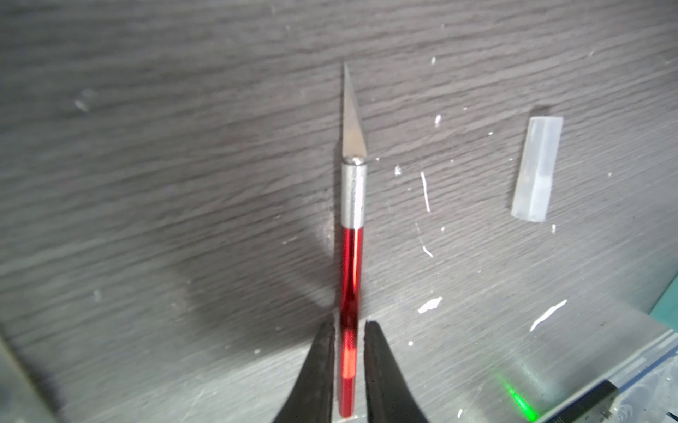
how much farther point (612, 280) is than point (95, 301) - 11.6 cm
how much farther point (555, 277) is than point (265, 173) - 8.0 cm
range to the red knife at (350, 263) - 8.2 cm
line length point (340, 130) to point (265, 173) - 2.5 cm
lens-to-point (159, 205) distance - 6.1 cm
